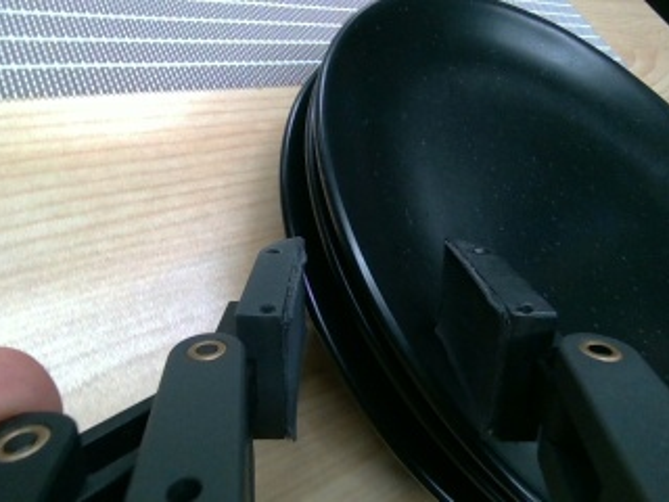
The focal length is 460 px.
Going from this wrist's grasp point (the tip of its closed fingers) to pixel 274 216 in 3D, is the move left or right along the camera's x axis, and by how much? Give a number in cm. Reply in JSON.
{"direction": "left", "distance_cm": 3.0}

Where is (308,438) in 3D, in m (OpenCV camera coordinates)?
(-0.007, 0.051, 0.123)

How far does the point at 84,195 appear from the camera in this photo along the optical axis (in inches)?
5.15

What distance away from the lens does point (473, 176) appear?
7.02 inches

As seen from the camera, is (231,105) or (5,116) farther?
(231,105)

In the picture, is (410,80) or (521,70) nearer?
(410,80)

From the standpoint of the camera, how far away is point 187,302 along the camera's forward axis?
12.8cm

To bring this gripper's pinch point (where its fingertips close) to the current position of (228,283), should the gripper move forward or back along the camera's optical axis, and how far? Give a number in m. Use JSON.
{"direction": "forward", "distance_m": 0.022}

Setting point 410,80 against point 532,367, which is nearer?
point 532,367

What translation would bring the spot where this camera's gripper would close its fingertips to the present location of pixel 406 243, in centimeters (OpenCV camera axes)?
(1.2, -1.0, 2.3)

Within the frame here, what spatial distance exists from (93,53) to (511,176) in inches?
6.48

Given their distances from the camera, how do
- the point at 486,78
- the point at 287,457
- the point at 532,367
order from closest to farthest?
the point at 532,367 → the point at 287,457 → the point at 486,78

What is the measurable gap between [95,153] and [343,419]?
10.9 centimetres

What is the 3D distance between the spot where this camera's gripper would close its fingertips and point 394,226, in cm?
2.9

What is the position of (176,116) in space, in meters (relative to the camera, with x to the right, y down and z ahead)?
(-0.055, -0.047, 0.159)

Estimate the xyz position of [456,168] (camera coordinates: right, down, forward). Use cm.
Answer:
(4.7, -3.2, 17.6)

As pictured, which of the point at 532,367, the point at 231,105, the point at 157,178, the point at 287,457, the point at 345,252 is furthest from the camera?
the point at 231,105

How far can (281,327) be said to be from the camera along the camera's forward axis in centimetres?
7.2

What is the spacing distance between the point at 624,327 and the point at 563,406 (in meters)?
0.126

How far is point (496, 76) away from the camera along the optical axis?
20.1cm

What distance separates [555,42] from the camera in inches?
8.22

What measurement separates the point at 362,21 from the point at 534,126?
9.2 cm

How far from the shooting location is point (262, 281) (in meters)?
0.082

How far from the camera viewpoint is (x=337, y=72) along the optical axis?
5.58 inches

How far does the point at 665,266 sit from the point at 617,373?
0.158m

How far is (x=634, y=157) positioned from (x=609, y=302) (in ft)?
0.258

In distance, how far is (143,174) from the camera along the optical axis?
142 mm
